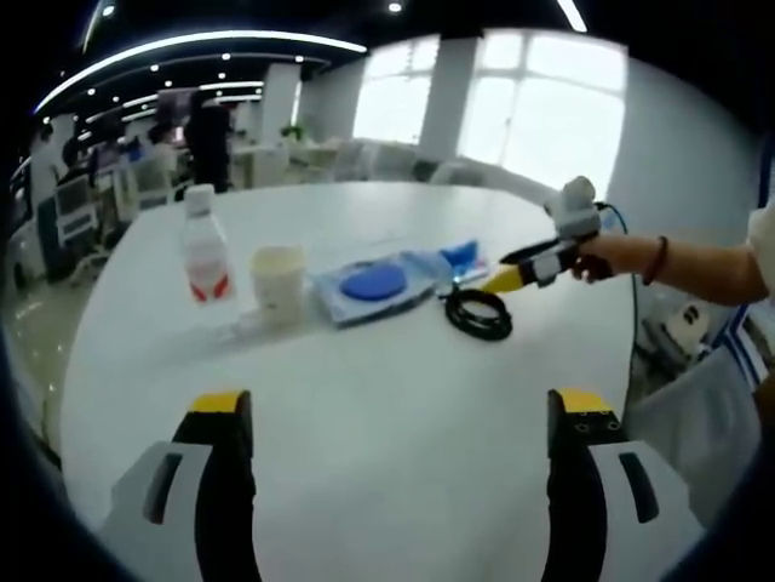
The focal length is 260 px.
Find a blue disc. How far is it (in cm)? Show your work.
Location: (380, 281)
Endpoints: (342, 282), (406, 282)
Span in pixels = 406 - 342 = 64 px
Real span ≈ 9.8 cm
Depth = focal length * real span / span in pixels = 260 * 9.8 / 64 = 39.8 cm
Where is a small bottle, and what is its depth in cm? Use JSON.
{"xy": [206, 251], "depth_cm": 19.4}
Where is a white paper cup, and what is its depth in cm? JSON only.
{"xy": [275, 266], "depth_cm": 27.5}
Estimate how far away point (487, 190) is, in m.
1.622
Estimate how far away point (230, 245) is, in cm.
43.9
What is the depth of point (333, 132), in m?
4.371
